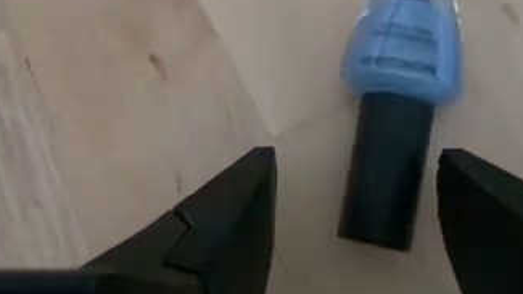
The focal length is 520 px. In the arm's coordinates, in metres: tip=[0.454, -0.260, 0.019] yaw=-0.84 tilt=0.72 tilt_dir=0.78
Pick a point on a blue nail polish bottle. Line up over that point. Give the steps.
Blue nail polish bottle: at (398, 113)
Going straight down, the gripper lands at: (355, 164)
Gap right in the picture ≈ 0.008 m
Gap up in the picture ≈ 0.009 m
Picture right, in the arm's axes = (cos(yaw), sin(yaw)) = (cos(-0.84), sin(-0.84)) = (0.667, -0.745)
Picture up, in the arm's axes = (-sin(yaw), cos(yaw)) = (0.745, 0.667)
Move = gap right × picture right + gap up × picture up = 0.008 × (0.667, -0.745) + 0.009 × (0.745, 0.667) = (0.012, 0.000) m
Goal = tip + move = (0.454, -0.260) + (0.012, 0.000) = (0.466, -0.260) m
Distance to move = √(0.012² + 0.000²) = 0.012 m
Lined up before the move (within 0.02 m)? 0.012 < 0.02, so yes
